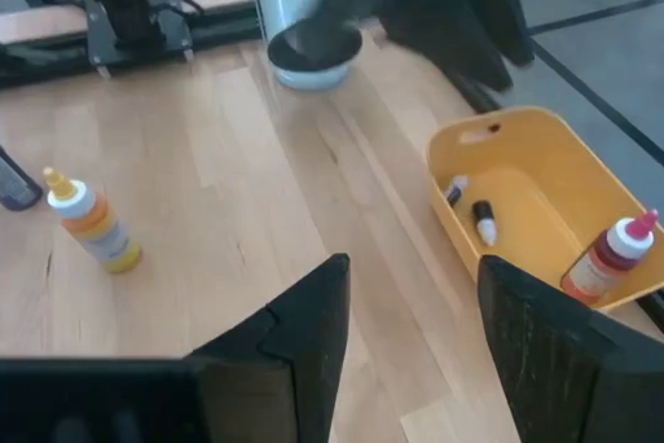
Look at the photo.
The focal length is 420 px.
(1) Quick one: left or right to line the gripper up with the orange bin seen at <558, 197>?
Solution: Right.
(2) Toward which side of the frame must the orange bin seen at <558, 197> be moved to get to the bottle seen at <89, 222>? Say left or right.
Solution: Left.
